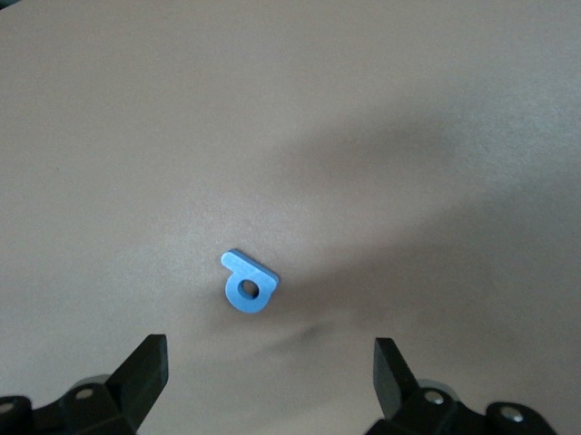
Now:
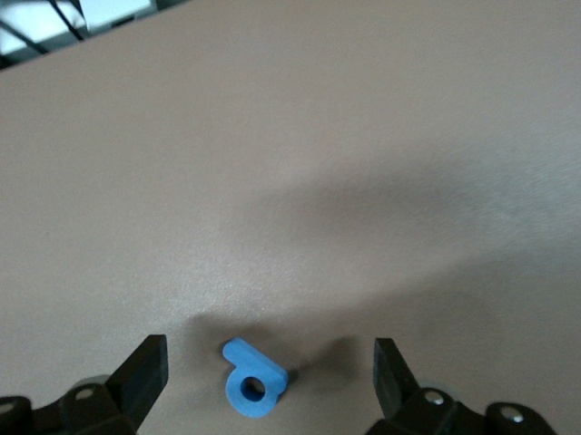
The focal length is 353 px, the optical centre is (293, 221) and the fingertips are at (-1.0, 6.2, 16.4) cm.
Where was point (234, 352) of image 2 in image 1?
[231, 261]
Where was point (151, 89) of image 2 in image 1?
[139, 29]
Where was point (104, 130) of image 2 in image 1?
[98, 70]
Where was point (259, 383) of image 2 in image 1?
[253, 284]
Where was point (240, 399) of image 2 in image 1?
[237, 298]
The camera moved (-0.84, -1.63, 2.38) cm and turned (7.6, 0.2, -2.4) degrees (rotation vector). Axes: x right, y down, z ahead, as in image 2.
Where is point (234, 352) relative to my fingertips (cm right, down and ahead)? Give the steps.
Match in image 1: (231, 261)
Lens distortion: small
With the camera's turn undone = (231, 261) rotated by (-7.6, -0.2, 2.4) degrees = (226, 307)
Parallax in y = 307 − 352 = -45 px
Pixels from centre = 307 − 221 = 86 px
Depth = (focal length × move down − pixels from centre × move ahead) / parallax = (353 × (-1.63) − 86 × 2.38) / (-45) = (-575.39 − 204.68) / (-45) = -780.07 / (-45) = 17.3 cm
Right of the camera = (x − centre x) × depth / focal length = (234 − 293) × 17.3 / 353 = -2.9 cm
Down from the camera = (y − centre y) × depth / focal length = (352 − 221) × 17.3 / 353 = 6.4 cm
Offset = (right, down, depth) − fingertips = (-2.9, 6.4, 17.3) − (-1.0, 6.2, 16.4) = (-1.9, 0.2, 0.9) cm
Would closing now pinch that exact spot? maybe
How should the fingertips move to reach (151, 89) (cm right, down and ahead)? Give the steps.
Match in image 1: (139, 29)
Lens distortion: small, but the parallax is too slight for a reliable depth
Depth ≈ 18.7 cm
Right of the camera = (x − centre x) × depth / focal length = (151 − 293) × 18.7 / 353 = -7.5 cm
Down from the camera = (y − centre y) × depth / focal length = (89 − 221) × 18.7 / 353 = -7.0 cm
Offset = (right, down, depth) − fingertips = (-7.5, -7.0, 18.7) − (-1.0, 6.2, 16.4) = (-6.5, -13.2, 2.3) cm
Would closing now pinch that exact spot? no
